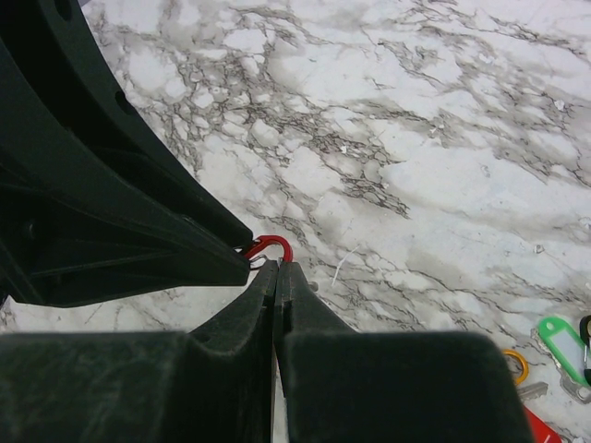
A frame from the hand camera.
The straight-line distance between the surface at [303, 419] and the surface at [340, 245] is 11.1 inches.
The straight-line distance between the surface at [80, 359] and the surface at [533, 360] is 11.9 inches.
The straight-line distance between the surface at [562, 254] and the surface at [6, 148] is 13.4 inches.
Weighing the surface at [6, 148] against the surface at [562, 254] for camera distance, the nearer is the surface at [6, 148].
